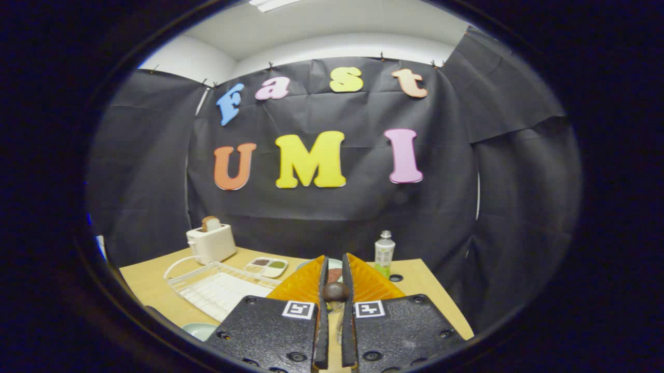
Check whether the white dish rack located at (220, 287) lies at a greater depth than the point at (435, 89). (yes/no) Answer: No
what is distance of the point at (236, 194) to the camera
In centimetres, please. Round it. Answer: 82 cm
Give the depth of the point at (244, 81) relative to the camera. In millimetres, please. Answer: 803 mm
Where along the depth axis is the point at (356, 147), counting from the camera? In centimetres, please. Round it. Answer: 77 cm
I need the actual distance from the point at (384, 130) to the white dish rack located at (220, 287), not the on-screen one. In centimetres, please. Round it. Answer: 102 cm
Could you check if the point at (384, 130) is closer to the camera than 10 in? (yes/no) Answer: No
